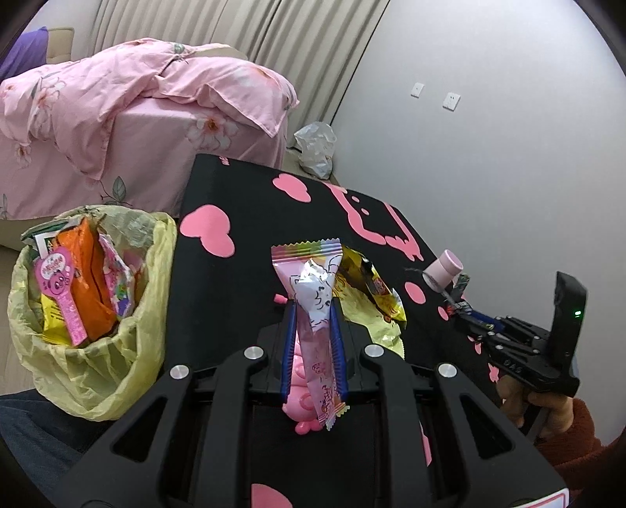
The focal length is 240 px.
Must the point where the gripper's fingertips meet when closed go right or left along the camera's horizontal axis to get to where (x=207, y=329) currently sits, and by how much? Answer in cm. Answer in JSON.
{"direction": "left", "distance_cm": 8.3}

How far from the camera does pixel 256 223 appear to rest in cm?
30.9

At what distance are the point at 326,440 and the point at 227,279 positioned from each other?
0.171 metres

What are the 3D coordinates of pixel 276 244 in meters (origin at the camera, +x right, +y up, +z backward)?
(-0.042, 0.007, -0.296)

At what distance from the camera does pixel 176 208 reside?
50.2cm

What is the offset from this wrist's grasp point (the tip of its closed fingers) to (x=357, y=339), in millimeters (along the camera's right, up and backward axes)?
(18, 1, 46)

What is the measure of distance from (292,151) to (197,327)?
2165 millimetres

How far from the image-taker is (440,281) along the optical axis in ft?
1.277

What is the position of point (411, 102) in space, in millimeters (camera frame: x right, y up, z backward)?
(573, 836, -1094)

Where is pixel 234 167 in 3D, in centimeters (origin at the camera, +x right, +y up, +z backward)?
(-13.5, 14.7, -39.7)

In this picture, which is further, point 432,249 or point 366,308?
point 432,249

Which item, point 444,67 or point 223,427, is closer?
point 223,427

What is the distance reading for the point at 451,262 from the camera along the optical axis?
37.0 centimetres

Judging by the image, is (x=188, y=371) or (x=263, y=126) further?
(x=263, y=126)

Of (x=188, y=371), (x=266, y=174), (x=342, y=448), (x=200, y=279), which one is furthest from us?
(x=266, y=174)

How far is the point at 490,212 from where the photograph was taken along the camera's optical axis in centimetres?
68.1

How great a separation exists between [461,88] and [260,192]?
1.085 metres

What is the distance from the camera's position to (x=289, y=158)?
1.965 meters

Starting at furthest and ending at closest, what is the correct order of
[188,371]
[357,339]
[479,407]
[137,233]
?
[137,233], [357,339], [188,371], [479,407]

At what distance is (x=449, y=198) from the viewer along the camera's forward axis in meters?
0.870

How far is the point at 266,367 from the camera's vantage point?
0.237 feet

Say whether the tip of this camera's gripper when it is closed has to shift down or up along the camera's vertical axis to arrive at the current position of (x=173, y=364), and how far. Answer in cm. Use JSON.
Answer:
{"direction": "down", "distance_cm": 5.1}

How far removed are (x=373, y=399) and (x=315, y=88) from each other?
235.0cm

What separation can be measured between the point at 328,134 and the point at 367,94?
1.542 ft

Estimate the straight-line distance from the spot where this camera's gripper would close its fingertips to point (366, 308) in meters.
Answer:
0.123

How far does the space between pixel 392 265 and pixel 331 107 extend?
6.934ft

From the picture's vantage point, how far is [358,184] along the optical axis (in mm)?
1566
